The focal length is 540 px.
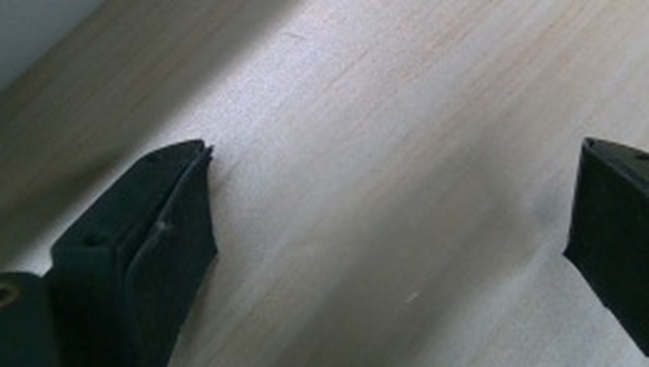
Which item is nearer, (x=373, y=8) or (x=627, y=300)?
(x=627, y=300)

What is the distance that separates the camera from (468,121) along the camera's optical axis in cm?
11.4

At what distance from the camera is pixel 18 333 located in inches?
2.32

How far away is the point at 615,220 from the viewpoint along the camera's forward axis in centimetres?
8.3

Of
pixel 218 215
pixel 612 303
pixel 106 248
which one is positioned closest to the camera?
pixel 106 248

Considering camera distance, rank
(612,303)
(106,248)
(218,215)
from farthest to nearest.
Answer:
1. (218,215)
2. (612,303)
3. (106,248)

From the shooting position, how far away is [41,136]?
106 mm

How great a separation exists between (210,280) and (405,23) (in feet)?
0.220

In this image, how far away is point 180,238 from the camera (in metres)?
0.079

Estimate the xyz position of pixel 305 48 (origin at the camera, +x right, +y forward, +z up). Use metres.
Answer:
(-0.004, 0.112, 0.029)

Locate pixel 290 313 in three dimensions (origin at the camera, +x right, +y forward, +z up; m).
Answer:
(-0.006, 0.107, -0.025)

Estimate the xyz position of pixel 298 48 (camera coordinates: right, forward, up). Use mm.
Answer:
(-5, 112, 28)

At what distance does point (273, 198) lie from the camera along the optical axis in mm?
109

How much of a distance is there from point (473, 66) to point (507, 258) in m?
0.042

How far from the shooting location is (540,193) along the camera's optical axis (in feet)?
0.375

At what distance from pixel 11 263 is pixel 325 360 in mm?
62

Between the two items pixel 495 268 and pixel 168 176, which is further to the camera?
pixel 495 268

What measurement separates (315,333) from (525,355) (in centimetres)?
4.3

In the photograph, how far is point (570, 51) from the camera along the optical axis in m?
0.119

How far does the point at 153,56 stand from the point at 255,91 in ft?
0.072

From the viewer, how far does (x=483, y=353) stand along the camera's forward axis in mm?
110

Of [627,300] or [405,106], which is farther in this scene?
[405,106]

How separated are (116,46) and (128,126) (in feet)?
0.055
